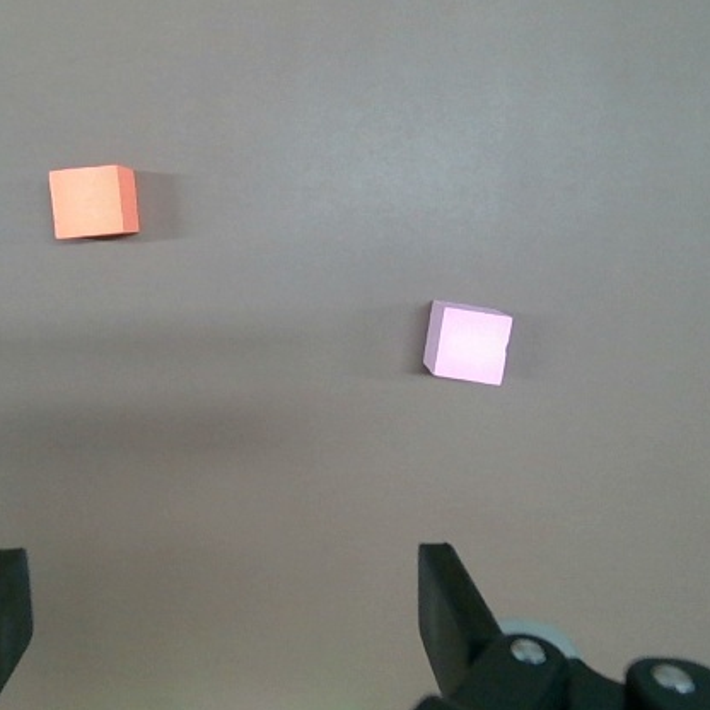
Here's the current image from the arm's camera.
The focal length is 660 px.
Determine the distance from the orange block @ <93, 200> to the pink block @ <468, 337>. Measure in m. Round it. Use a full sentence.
The distance of the orange block @ <93, 200> from the pink block @ <468, 337> is about 0.35 meters.
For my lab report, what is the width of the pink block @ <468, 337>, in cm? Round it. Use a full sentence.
The pink block @ <468, 337> is approximately 7 centimeters in width.
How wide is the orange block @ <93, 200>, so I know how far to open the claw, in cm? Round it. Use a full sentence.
The estimated width of the orange block @ <93, 200> is 7 centimeters.
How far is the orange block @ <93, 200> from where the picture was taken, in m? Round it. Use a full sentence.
The camera is separated from the orange block @ <93, 200> by 0.58 meters.
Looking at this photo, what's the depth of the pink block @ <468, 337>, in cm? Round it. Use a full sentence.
From where the picture was taken, the pink block @ <468, 337> is about 57 centimeters away.
